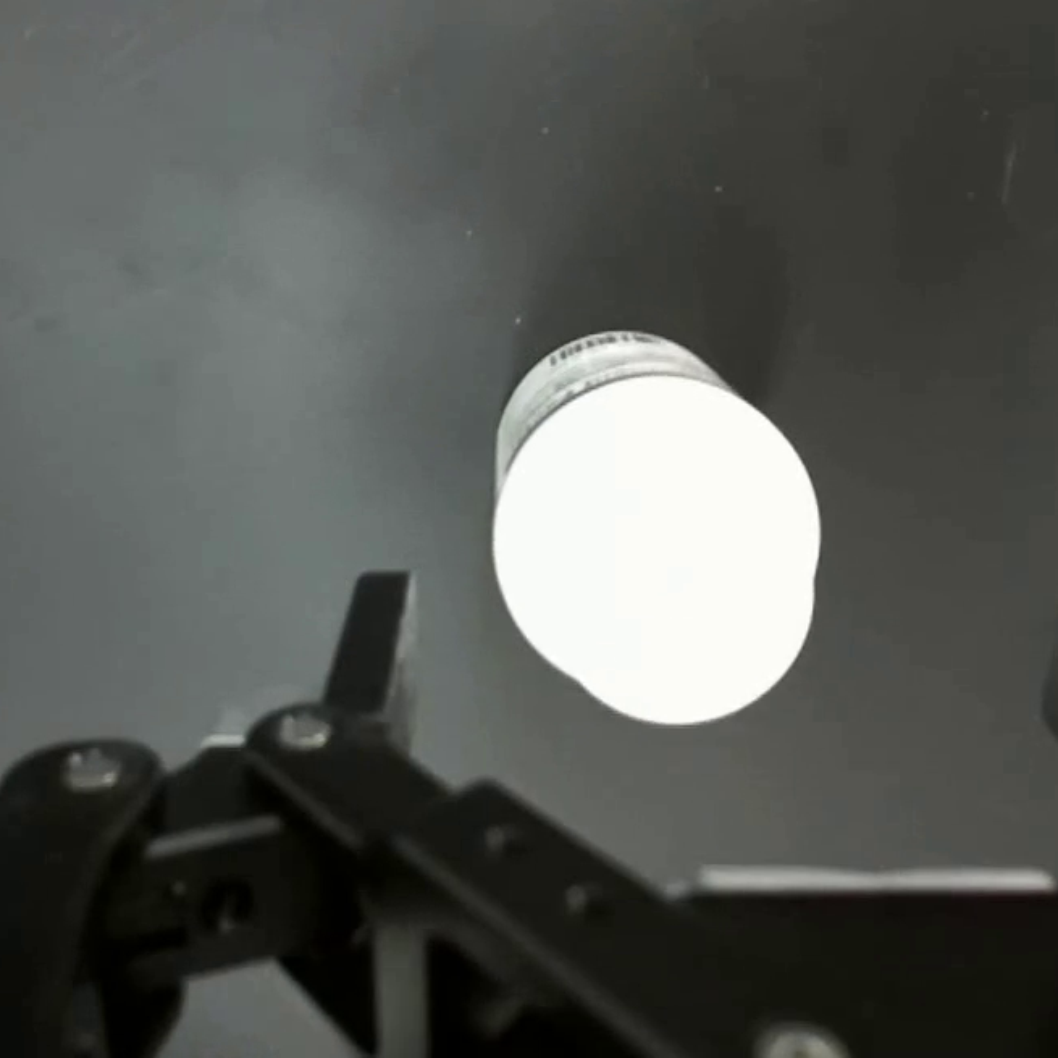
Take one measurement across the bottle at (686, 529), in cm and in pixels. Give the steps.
Real size ≈ 5.3 cm
Edges: (493, 522), (821, 535)
Size in the image = sqrt((821 - 493)^2 + (535 - 522)^2) = 328 px
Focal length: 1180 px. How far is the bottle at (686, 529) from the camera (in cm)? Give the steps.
Distance = focal length * real size / size in the image = 1180 * 5.3 / 328 = 19.1 cm
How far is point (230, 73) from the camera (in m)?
0.248
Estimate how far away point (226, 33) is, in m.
0.246
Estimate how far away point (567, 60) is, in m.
0.248
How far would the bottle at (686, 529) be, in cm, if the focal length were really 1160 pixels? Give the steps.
Distance = focal length * real size / size in the image = 1160 * 5.3 / 328 = 18.7 cm
